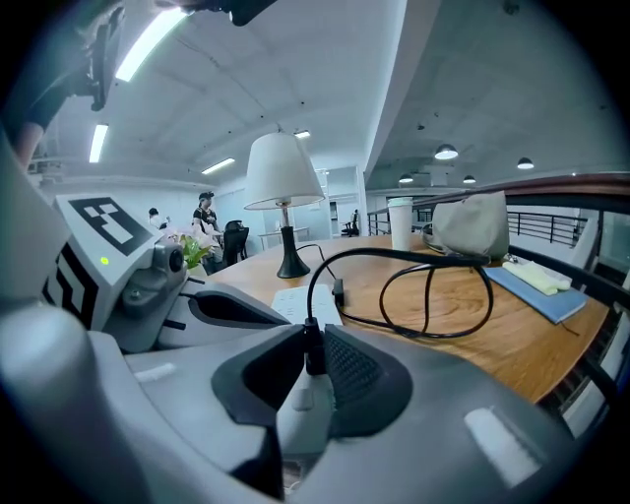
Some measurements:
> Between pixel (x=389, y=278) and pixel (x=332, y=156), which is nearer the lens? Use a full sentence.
Of the two, pixel (x=332, y=156) and pixel (x=389, y=278), the one nearest the camera is pixel (x=389, y=278).
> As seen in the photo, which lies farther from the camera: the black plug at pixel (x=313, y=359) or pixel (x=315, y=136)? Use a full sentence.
Between pixel (x=315, y=136) and the black plug at pixel (x=313, y=359), the one that lies farther from the camera is pixel (x=315, y=136).
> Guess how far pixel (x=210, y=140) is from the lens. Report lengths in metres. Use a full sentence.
Relative to the camera, pixel (x=210, y=140) sits at a depth of 2.91 metres.
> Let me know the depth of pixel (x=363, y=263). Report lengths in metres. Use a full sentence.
Along the camera's viewing axis, pixel (x=363, y=263) is 0.43 metres out.
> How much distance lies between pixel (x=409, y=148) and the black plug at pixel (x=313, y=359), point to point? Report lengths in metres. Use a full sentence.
As the crow flies, pixel (x=409, y=148) to the black plug at pixel (x=313, y=359) is 5.36 metres.
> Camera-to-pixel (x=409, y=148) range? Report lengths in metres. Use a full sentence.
From the viewpoint of this photo, pixel (x=409, y=148) is 3.40 metres away.
